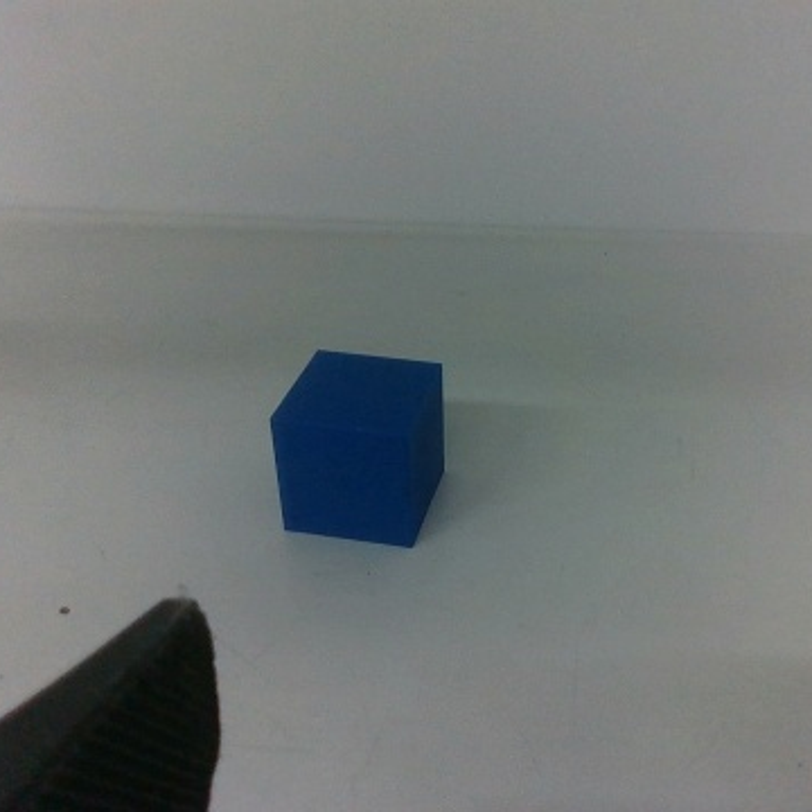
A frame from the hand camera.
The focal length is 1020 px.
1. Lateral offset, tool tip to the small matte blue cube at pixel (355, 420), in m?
My estimate is 0.049 m to the left.
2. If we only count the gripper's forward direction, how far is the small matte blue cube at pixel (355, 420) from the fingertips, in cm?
About 23.0 cm, forward only.
